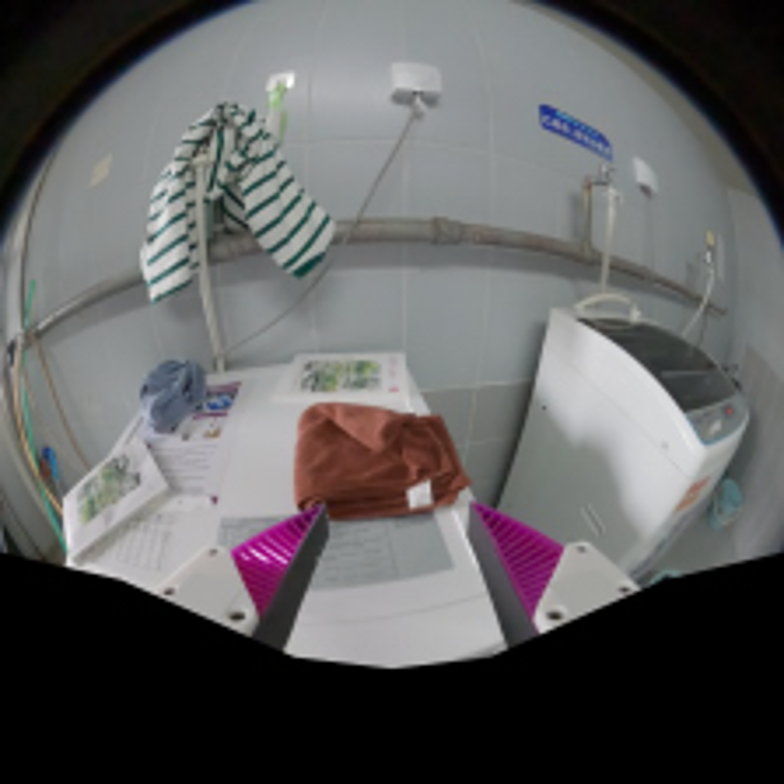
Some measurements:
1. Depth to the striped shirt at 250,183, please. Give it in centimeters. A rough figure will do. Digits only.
33
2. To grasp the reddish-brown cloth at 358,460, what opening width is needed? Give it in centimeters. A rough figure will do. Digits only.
12
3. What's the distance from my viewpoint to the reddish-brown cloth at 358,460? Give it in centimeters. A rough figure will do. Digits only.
34
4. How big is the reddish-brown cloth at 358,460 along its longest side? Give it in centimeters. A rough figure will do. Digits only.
19
